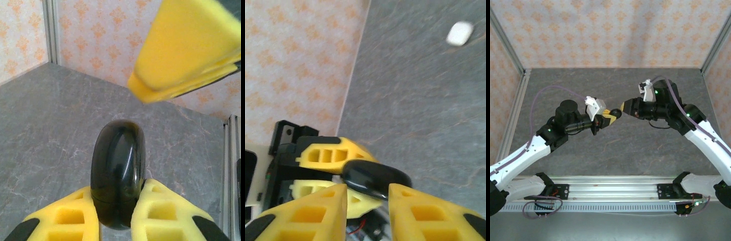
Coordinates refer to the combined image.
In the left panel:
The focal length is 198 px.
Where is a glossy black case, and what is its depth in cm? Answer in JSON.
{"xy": [117, 176], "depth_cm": 7.1}
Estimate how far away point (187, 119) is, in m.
0.621
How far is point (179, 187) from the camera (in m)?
0.427
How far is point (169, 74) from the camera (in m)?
0.076
